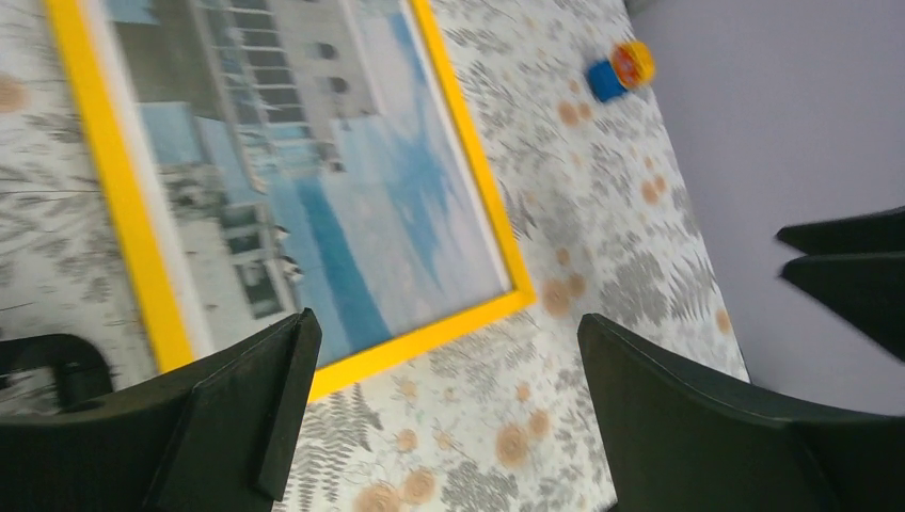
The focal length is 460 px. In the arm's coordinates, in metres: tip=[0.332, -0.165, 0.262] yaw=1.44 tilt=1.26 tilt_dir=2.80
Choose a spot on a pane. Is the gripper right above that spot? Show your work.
Pane: pixel (265, 59)
Spot straight below the gripper: (273, 371)
Gap right in the image ~ -0.043 m
Gap up in the image ~ 0.268 m
Image right, in the arm's axes = (cos(yaw), sin(yaw)) = (cos(1.44), sin(1.44)) = (0.130, 0.991)
Image up, in the arm's axes = (-sin(yaw), cos(yaw)) = (-0.991, 0.130)
Move = gap right * image right + gap up * image up = -0.043 * (0.130, 0.991) + 0.268 * (-0.991, 0.130) = (-0.271, -0.008) m
Target = tip + move = (0.332, -0.165) + (-0.271, -0.008) = (0.061, -0.173) m
Distance to move = sqrt((-0.271)**2 + (-0.008)**2) = 0.271 m
Lined up (within 0.02 m)? 0.271 >= 0.02, so no
